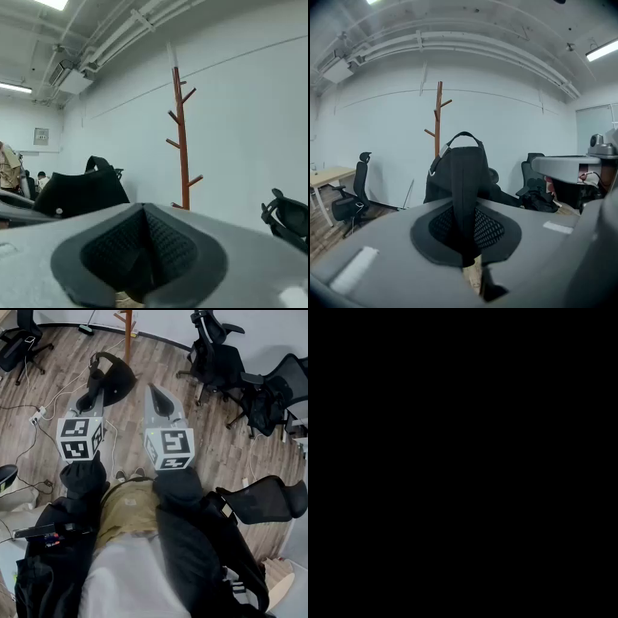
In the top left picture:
### At what distance from the camera does the spot at pixel (226, 51) appear (feet)? No need to be exact.
4

### Tell me how far into the scene the coat rack at (181, 135) sits, measured from the camera. Give it in feet. No need to be exact.
2

### Determine the distance from the coat rack at (181, 135) to the spot at pixel (230, 7). Give it in feet. No need to be exact.
6

### So how far is the spot at pixel (39, 14) from the spot at pixel (48, 62) (feet)? No need to be exact.
4

### depth of the spot at pixel (230, 7)
Give it in feet. No need to be exact.
3

### Please report the distance between the lens and the spot at pixel (216, 61). Give it in feet. No need to be exact.
4

### Work out how far the spot at pixel (127, 181) is from the spot at pixel (226, 51). Give it in feet. No need to be exact.
7

